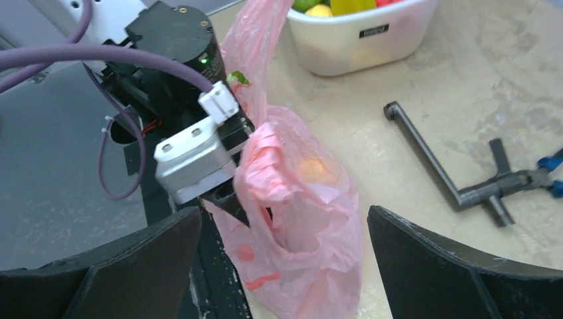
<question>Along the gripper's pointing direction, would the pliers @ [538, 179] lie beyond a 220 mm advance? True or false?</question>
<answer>False.</answer>
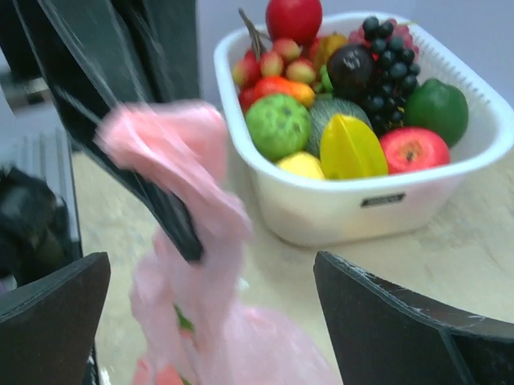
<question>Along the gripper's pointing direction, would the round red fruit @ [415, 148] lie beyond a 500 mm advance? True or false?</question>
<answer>False.</answer>
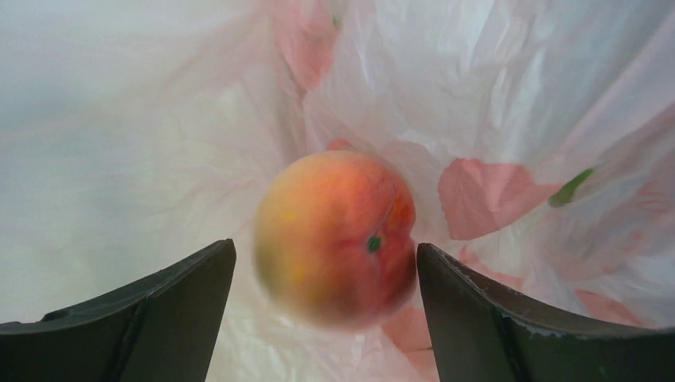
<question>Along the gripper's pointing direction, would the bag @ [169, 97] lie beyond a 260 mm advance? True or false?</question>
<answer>False.</answer>
